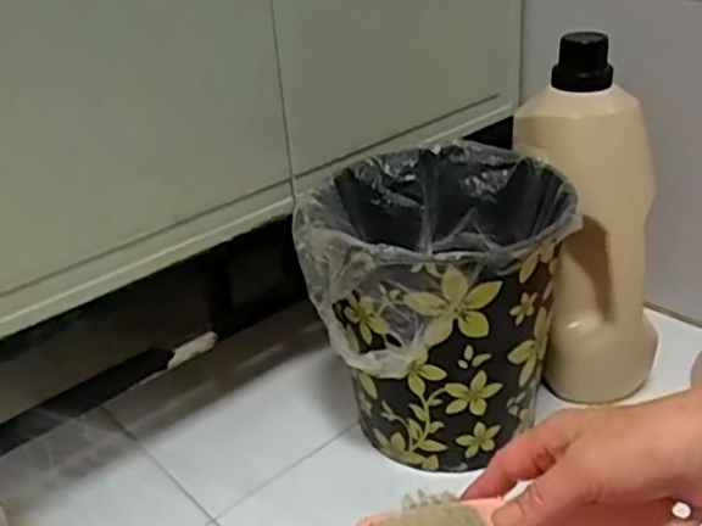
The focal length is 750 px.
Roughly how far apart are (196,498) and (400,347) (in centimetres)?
26.1

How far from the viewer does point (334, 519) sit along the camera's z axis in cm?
71.0

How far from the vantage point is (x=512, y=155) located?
76.2 cm

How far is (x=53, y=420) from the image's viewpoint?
669 mm

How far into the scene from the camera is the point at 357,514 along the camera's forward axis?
28.29 inches

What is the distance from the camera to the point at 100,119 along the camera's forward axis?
61.8 cm

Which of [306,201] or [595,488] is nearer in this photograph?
[595,488]

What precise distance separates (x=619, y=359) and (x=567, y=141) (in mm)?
249

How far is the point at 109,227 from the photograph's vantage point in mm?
642

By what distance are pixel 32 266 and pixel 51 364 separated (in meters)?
0.196

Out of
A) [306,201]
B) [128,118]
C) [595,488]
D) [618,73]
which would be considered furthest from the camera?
[618,73]

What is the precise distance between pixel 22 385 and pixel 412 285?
415mm

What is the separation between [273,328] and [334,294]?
1.186 feet

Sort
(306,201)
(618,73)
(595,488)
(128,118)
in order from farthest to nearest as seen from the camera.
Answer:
(618,73) > (306,201) > (128,118) > (595,488)

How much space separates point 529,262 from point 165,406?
0.472 m

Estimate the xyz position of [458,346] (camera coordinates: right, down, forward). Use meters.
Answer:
(0.093, 0.072, 0.651)

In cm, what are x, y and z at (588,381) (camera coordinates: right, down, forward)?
(26.0, 13.1, 82.5)

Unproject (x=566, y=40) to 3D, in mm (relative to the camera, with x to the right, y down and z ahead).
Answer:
(205, -212, 715)

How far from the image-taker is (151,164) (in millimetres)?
654

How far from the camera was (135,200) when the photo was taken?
25.64 inches

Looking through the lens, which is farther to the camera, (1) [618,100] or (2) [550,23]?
(2) [550,23]

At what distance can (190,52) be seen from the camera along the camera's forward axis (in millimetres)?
643
